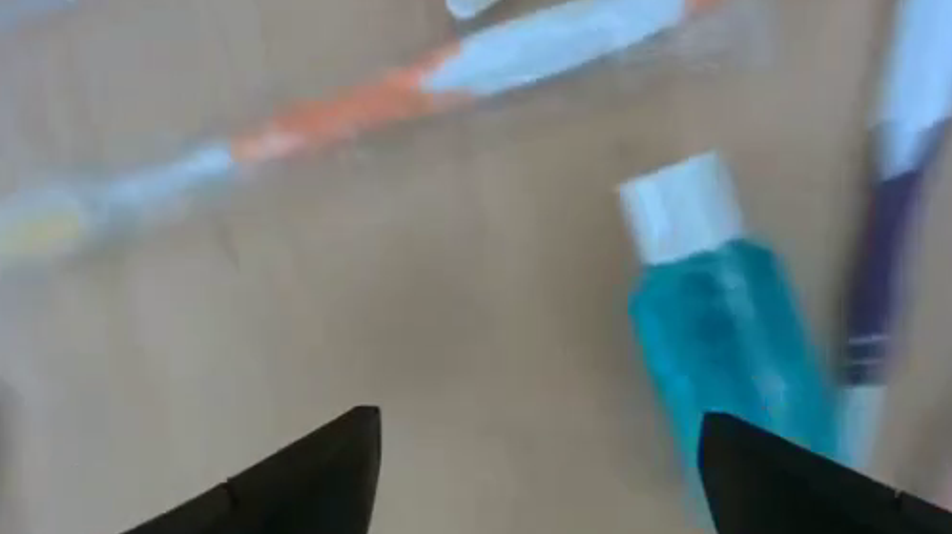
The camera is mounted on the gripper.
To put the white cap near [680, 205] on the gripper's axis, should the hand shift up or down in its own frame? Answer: up
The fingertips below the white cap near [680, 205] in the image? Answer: yes
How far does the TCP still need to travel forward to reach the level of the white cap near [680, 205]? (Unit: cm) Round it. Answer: roughly 5 cm
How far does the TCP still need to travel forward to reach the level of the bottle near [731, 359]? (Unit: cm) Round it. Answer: roughly 4 cm
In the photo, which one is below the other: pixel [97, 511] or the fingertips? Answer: pixel [97, 511]
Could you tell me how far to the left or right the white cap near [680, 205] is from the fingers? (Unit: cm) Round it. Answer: right by 4 cm
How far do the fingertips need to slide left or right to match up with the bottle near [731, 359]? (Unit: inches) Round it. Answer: right by 2 in
